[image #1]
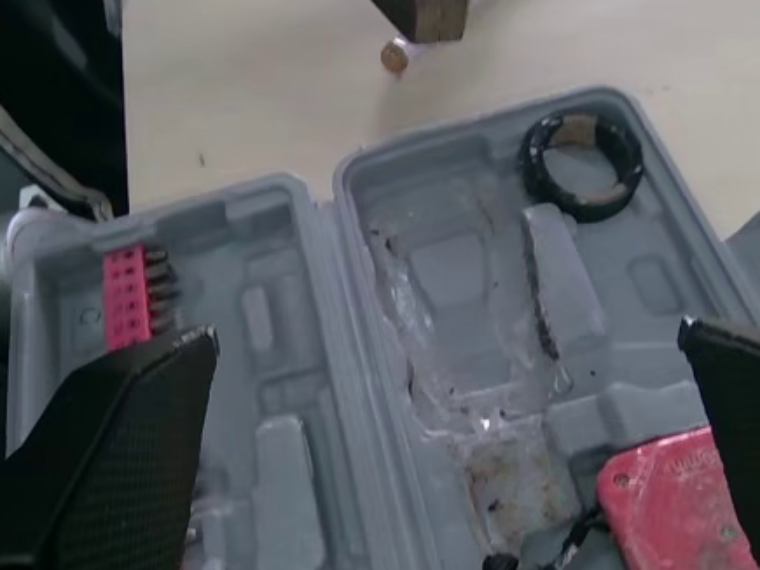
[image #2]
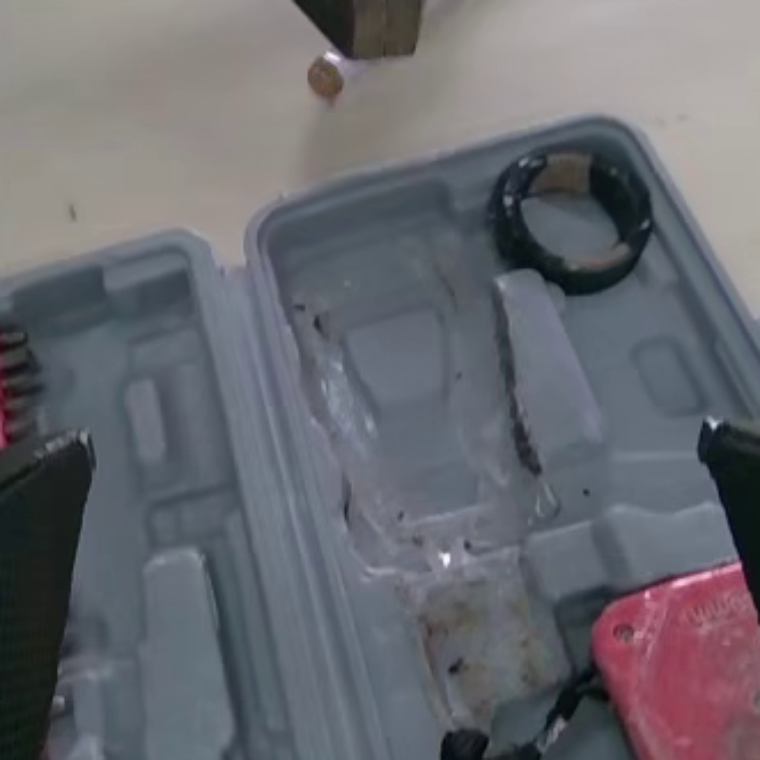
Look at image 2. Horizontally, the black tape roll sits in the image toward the right.
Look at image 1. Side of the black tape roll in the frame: right.
